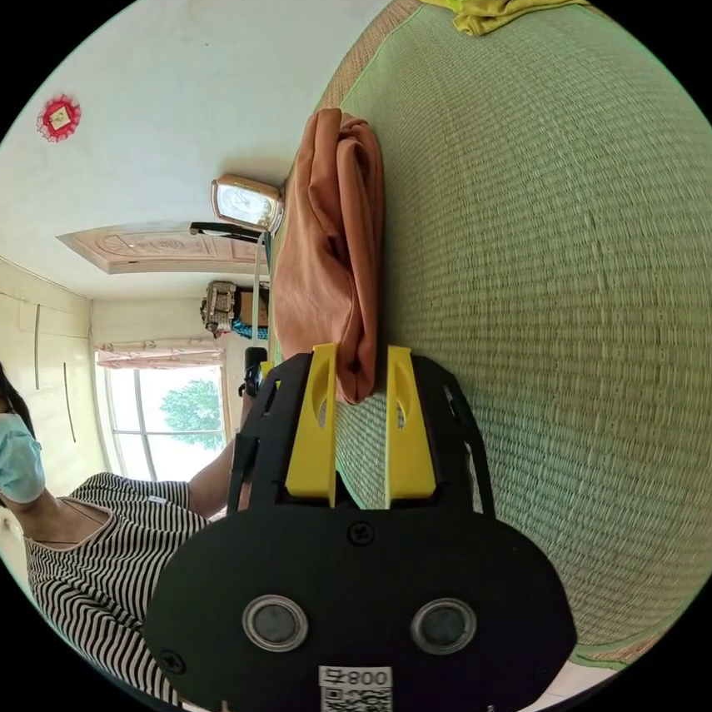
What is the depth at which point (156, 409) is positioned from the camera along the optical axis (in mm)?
2685

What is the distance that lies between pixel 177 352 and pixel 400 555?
3548 millimetres

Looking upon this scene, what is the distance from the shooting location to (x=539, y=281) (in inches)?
3.56

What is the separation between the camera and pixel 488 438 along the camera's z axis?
11.3 centimetres

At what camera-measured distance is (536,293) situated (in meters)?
0.092

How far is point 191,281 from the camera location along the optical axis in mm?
2194

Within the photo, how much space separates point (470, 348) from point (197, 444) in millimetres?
4047

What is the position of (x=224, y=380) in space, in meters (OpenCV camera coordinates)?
(-1.873, 0.357, 3.007)

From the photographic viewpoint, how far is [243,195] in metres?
0.886

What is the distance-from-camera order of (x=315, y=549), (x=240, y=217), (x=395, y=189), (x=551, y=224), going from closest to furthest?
1. (x=315, y=549)
2. (x=551, y=224)
3. (x=395, y=189)
4. (x=240, y=217)

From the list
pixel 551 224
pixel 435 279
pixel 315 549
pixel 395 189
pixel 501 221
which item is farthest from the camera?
pixel 395 189

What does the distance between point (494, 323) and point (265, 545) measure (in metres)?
0.138

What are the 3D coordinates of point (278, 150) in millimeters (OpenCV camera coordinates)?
(-323, -837, 698)

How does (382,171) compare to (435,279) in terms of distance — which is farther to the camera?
(382,171)

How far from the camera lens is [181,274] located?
6.422 feet

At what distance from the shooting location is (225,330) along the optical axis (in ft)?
8.362

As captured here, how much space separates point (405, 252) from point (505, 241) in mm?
96

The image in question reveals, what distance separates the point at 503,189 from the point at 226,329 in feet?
9.569

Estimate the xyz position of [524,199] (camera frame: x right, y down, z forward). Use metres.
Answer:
(0.092, -0.086, 0.090)

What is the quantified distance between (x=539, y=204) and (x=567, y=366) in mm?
84

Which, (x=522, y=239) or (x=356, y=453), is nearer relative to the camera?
(x=522, y=239)

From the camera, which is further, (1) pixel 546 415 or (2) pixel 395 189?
(2) pixel 395 189

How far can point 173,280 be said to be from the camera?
208.7 cm
